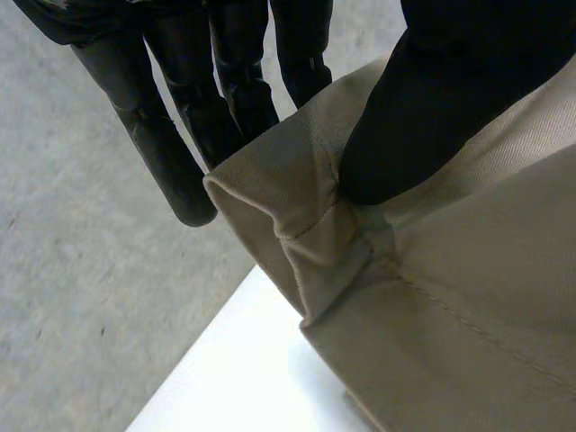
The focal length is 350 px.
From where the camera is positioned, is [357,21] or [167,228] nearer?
[167,228]

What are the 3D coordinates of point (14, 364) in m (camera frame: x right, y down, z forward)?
(-0.308, 0.163, 0.394)

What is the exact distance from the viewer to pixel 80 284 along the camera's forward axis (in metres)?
0.429

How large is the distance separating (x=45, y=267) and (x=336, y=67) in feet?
1.747

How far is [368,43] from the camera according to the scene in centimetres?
65.3

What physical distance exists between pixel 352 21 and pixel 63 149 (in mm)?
527

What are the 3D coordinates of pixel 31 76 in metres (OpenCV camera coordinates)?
(-0.318, -0.177, 0.434)

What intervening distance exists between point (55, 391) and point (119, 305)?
113 mm

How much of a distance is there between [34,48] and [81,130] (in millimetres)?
115

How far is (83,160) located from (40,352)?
0.234m

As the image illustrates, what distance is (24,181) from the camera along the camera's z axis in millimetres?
418

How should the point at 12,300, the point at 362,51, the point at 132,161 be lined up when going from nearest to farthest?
the point at 12,300 → the point at 132,161 → the point at 362,51

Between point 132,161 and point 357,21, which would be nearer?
point 132,161

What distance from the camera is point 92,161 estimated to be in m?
0.450

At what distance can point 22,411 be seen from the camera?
39.2 cm

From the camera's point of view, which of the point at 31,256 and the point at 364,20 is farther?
the point at 364,20

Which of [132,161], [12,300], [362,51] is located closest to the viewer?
[12,300]

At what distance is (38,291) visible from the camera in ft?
1.348

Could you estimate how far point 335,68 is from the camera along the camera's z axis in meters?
0.616

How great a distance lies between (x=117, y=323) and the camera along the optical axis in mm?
440

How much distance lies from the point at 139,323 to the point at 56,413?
128 mm

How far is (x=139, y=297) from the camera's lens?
17.86 inches

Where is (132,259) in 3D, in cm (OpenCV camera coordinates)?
(-20.2, 5.3, 45.6)
